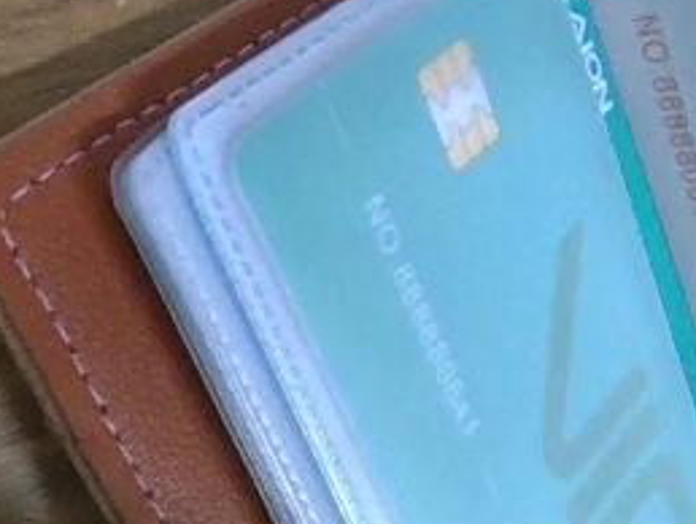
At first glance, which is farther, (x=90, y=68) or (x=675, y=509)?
(x=675, y=509)

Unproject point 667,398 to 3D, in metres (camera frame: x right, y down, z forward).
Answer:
(0.036, 0.016, 0.126)

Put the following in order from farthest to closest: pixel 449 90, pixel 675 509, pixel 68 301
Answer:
1. pixel 675 509
2. pixel 449 90
3. pixel 68 301

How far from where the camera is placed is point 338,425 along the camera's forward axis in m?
0.09

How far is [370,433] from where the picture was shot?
9.5cm

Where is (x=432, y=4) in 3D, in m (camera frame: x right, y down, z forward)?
(0.008, -0.024, 0.103)

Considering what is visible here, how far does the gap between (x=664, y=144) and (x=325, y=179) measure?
46 mm

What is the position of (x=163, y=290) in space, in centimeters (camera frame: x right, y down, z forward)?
(-1.5, 0.2, 8.4)

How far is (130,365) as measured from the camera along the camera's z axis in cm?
8.4

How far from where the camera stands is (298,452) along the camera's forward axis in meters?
0.09

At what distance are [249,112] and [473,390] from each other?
36mm

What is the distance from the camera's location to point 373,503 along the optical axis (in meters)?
0.10

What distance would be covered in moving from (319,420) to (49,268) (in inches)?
1.06

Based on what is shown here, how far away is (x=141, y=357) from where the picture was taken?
0.277 feet

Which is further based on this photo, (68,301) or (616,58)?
(616,58)

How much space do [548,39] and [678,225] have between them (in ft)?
0.09

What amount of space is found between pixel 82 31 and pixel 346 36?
2.3 centimetres

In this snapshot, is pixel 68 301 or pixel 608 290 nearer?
pixel 68 301

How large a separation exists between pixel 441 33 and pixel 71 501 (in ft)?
0.18

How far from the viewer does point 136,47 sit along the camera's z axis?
0.305ft

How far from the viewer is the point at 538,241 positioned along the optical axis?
0.366 ft

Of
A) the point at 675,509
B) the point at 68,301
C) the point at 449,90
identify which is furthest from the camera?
the point at 675,509

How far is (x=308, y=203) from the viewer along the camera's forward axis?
92 millimetres
